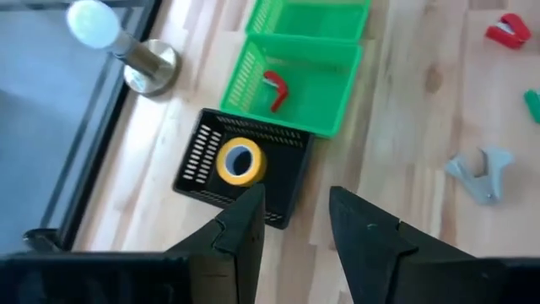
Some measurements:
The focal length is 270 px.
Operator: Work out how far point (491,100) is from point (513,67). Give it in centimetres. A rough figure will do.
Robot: approximately 5 cm
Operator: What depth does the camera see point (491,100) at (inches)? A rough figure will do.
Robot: approximately 12 in
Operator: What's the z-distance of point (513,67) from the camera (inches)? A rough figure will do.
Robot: approximately 12 in
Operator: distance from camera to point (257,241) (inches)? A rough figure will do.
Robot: approximately 3 in
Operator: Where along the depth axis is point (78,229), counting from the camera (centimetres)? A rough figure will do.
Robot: approximately 44 cm
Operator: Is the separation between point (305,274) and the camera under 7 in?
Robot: no
